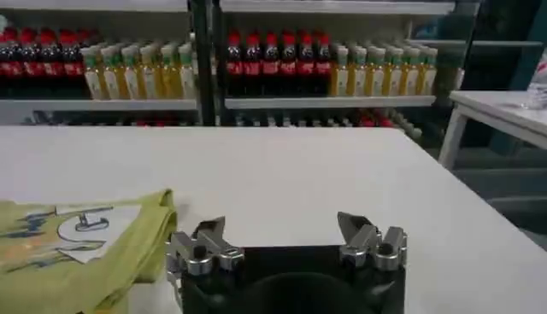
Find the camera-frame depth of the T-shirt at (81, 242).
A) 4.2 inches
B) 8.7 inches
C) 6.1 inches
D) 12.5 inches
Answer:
D)
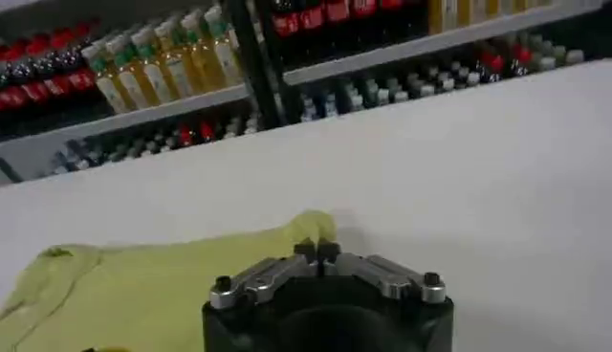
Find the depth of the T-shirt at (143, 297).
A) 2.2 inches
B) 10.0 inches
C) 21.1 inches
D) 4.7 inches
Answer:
B)
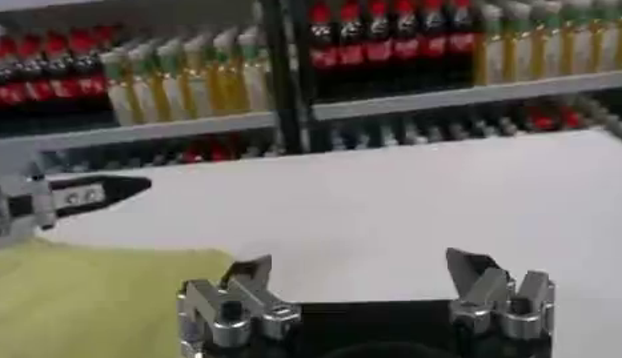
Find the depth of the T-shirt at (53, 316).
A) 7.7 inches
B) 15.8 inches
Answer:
B)
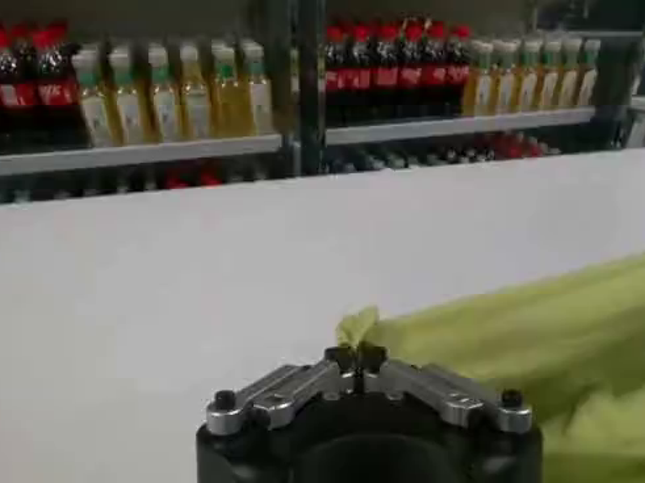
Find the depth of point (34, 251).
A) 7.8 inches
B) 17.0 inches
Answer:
B)
